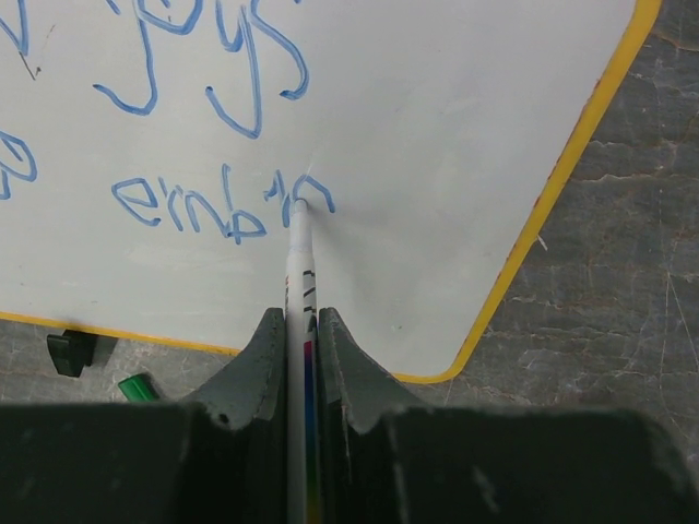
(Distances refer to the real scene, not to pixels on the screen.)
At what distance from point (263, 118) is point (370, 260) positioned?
0.245ft

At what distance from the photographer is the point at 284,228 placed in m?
0.191

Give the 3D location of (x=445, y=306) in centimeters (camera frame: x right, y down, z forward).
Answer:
(4.3, 2.0, 21.8)

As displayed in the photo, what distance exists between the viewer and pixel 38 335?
27.5 cm

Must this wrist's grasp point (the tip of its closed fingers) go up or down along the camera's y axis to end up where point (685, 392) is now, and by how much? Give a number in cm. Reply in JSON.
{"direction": "down", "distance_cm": 6.0}

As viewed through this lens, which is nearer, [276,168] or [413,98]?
[413,98]

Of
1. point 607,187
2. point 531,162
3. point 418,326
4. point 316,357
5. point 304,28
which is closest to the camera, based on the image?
point 316,357

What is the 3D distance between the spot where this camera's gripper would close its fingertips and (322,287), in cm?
6.7

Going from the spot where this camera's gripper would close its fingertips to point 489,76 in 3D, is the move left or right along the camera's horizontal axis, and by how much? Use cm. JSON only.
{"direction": "right", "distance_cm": 5.5}

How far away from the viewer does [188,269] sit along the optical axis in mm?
214

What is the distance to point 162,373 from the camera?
27.7 cm

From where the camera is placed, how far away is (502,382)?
0.945 feet

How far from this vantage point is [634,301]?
0.296m

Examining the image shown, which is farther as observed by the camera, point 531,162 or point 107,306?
point 107,306

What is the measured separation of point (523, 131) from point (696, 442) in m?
0.250

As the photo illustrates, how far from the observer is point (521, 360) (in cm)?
28.9

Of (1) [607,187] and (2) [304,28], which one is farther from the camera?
(1) [607,187]

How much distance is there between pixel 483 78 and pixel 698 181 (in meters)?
0.235

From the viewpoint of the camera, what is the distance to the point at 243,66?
0.473 feet

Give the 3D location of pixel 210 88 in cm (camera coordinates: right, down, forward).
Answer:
(-4.6, -5.6, 15.0)

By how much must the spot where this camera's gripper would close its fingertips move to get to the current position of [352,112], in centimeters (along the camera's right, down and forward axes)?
(1.4, -6.6, 0.5)

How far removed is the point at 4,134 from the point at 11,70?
3.0cm

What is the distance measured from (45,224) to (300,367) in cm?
16.6

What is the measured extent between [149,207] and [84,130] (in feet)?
0.125

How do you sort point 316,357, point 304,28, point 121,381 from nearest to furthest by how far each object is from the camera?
1. point 316,357
2. point 304,28
3. point 121,381

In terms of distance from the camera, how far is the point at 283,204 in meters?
0.183

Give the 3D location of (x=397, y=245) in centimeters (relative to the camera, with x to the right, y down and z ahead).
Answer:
(1.9, -0.7, 19.3)
